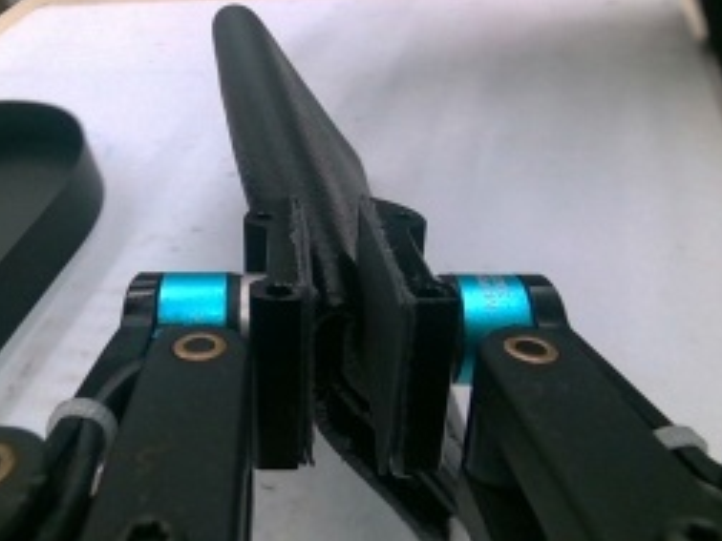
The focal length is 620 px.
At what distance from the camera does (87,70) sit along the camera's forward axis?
409 mm

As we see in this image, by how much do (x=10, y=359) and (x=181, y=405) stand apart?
0.205m

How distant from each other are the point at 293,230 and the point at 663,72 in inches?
12.22

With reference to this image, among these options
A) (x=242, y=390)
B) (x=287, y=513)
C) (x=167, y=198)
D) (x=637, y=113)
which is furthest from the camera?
(x=637, y=113)

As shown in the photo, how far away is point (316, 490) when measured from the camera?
18.9cm

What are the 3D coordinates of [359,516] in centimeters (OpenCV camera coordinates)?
(-0.1, 7.1, 18.3)

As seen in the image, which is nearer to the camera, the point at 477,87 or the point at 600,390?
the point at 600,390

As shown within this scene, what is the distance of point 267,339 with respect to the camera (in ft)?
0.271

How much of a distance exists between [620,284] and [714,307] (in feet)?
0.097

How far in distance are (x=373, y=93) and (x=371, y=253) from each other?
0.885 ft

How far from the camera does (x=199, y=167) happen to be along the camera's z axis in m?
0.313

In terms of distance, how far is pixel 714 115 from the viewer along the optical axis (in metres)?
0.313

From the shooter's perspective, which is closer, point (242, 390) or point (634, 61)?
point (242, 390)

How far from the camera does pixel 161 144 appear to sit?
331 mm

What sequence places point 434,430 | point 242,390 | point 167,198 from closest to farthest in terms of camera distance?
1. point 242,390
2. point 434,430
3. point 167,198

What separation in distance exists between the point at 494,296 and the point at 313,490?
4.76 inches

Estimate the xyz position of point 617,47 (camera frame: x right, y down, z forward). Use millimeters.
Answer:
(143, -127, 368)

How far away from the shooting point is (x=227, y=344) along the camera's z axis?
0.242 ft

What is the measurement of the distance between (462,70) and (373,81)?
5.1cm

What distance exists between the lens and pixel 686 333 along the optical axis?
223 mm

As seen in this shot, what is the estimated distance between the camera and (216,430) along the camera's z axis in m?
0.060

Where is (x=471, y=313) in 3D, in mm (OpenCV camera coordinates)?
(15, 6, 89)

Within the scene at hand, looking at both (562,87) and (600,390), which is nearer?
(600,390)
